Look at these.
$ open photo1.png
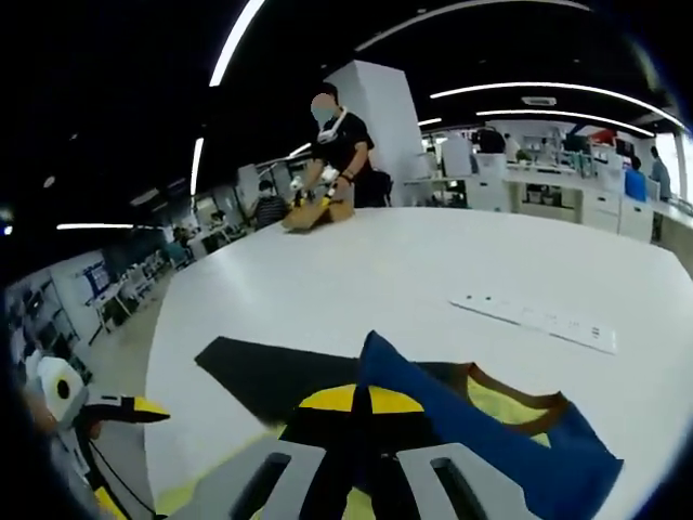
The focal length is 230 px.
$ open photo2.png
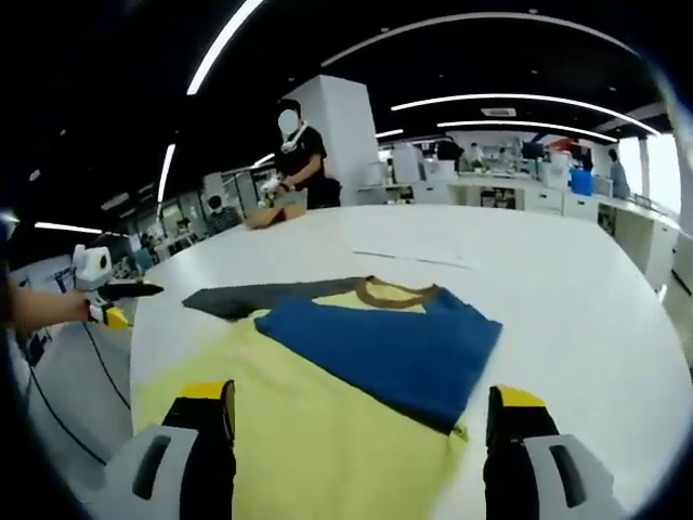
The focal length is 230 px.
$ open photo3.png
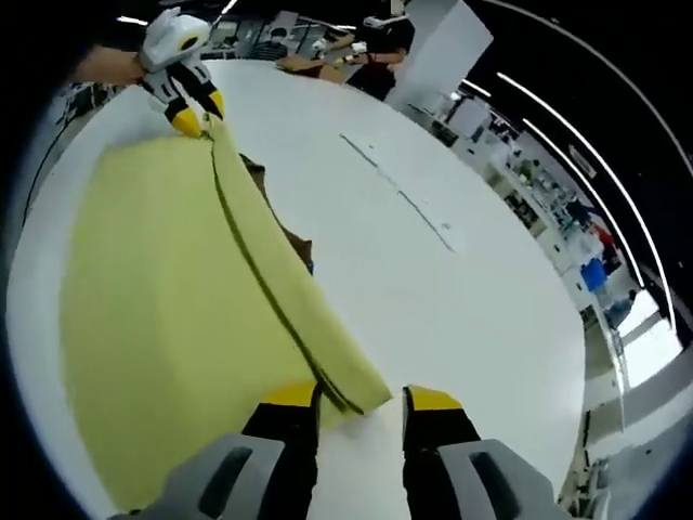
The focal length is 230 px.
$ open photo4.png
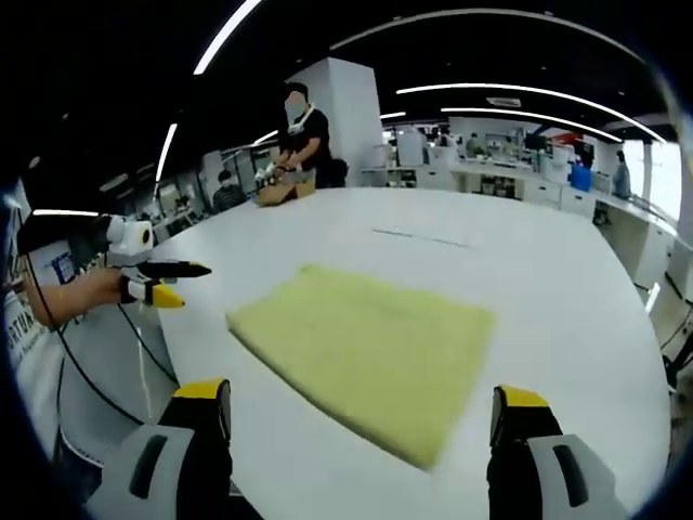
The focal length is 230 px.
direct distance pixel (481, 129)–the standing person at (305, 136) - 578.4 centimetres
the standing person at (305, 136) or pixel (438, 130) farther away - pixel (438, 130)
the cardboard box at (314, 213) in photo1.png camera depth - 106.4 centimetres
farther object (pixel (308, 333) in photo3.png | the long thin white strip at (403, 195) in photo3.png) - the long thin white strip at (403, 195) in photo3.png
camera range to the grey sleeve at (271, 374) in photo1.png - 30.3 centimetres
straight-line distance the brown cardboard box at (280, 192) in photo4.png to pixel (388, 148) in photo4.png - 181.3 centimetres
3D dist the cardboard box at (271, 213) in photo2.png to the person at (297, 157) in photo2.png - 54.7 centimetres
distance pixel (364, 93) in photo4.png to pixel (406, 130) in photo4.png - 123.1 centimetres
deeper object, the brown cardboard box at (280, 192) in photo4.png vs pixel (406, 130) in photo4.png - pixel (406, 130) in photo4.png
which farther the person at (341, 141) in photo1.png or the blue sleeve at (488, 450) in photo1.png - the person
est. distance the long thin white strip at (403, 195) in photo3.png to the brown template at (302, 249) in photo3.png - 19.8 centimetres
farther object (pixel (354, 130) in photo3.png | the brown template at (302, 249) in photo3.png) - pixel (354, 130) in photo3.png
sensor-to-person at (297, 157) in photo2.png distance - 142.8 centimetres
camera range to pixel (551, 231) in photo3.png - 140.7 centimetres
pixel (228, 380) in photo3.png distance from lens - 9.9 centimetres
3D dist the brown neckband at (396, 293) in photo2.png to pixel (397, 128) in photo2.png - 662.7 centimetres
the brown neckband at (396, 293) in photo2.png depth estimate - 34.4 centimetres
